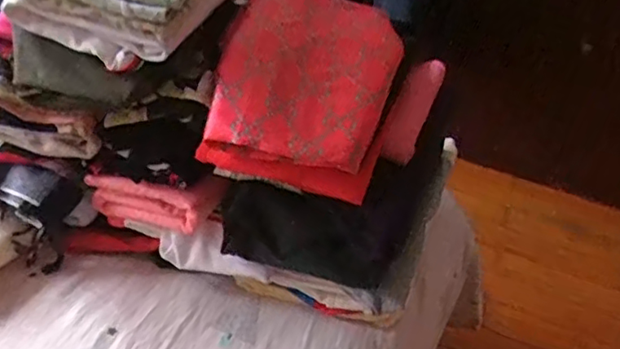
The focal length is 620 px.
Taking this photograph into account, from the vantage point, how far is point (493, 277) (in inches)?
57.94

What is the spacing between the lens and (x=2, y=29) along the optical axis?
62.1 cm

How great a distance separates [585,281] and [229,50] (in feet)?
3.927

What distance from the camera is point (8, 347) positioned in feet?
2.054

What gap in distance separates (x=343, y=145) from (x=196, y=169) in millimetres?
177

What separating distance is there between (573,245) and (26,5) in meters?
1.430

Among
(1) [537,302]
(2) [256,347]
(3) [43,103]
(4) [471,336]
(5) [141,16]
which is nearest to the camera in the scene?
(5) [141,16]

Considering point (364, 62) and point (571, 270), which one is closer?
point (364, 62)

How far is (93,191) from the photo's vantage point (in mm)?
728

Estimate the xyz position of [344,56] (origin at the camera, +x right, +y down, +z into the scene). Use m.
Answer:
(0.036, -0.127, 0.667)

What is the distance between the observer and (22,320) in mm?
653

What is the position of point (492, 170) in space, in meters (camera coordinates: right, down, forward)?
(0.512, -0.011, 1.771)

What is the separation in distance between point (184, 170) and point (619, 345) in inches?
42.16

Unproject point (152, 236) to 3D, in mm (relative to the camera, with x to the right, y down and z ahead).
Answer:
(-192, 76, 746)

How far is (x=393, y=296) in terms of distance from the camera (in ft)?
2.298

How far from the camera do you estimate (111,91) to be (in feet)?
2.003

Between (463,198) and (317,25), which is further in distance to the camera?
(463,198)

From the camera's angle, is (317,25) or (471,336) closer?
(317,25)

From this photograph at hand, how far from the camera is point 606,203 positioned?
5.812ft

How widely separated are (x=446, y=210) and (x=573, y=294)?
60.0cm

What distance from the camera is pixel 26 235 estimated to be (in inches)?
28.32

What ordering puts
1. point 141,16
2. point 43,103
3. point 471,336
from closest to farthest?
point 141,16, point 43,103, point 471,336

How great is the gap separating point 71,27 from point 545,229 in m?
1.384
